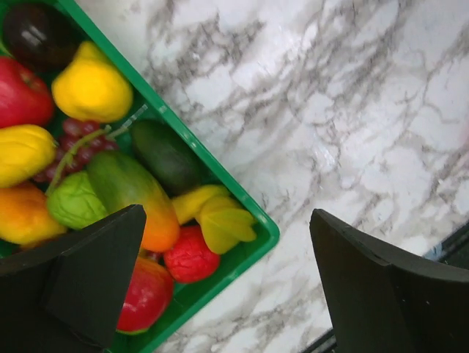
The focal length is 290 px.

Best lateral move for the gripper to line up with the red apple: left.
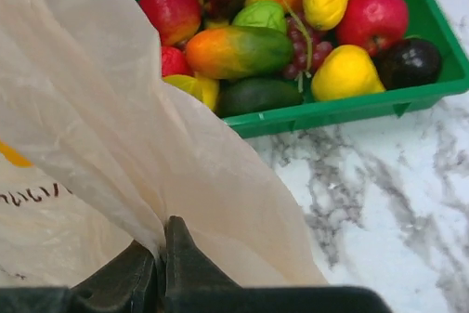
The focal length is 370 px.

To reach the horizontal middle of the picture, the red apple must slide left.
